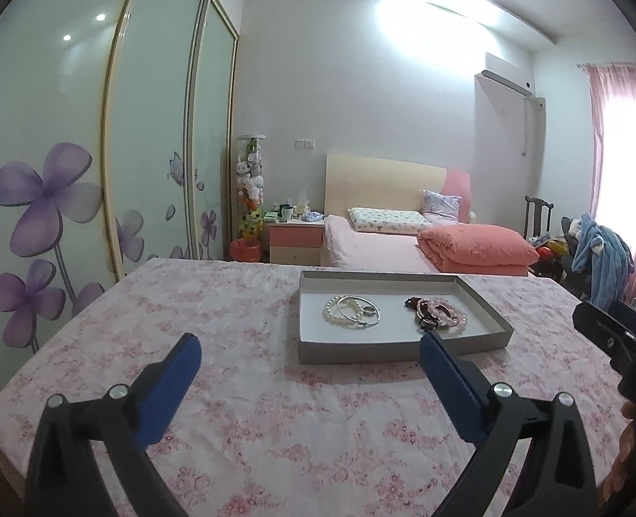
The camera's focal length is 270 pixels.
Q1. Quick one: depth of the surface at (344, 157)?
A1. ~2.241 m

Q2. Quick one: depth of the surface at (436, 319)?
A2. ~0.381 m

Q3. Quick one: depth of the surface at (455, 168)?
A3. ~2.331 m

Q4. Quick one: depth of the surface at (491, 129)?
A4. ~2.180 m

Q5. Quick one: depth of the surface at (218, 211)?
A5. ~2.085 m

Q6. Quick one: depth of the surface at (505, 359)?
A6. ~0.300 m

